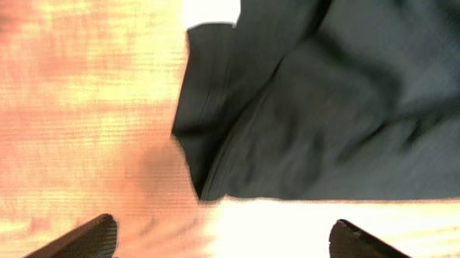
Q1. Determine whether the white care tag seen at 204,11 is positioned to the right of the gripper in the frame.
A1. No

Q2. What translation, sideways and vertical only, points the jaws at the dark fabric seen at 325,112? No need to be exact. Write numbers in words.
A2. Right by seven centimetres, up by two centimetres

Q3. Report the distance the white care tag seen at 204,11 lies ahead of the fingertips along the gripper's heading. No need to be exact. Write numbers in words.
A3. Ten centimetres

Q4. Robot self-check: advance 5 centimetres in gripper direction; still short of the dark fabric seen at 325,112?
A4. Yes

